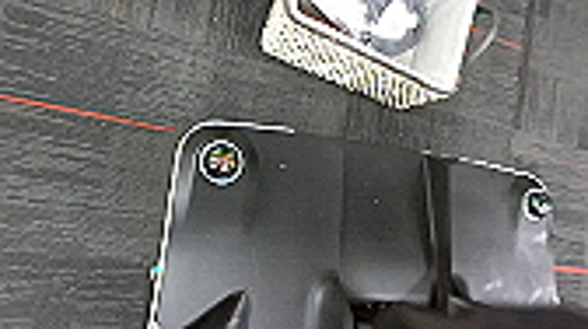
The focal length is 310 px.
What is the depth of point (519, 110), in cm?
92.3
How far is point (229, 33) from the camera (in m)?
0.670
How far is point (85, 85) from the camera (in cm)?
58.9
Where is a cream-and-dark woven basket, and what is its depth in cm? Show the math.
Pixel: (404, 82)
Edges: (271, 54), (460, 54)
Apparent size = 460 - 271 = 189 px
Actual size ~ 39.4 cm
Depth = focal length * actual size / apparent size = 310 * 39.4 / 189 = 64.6 cm
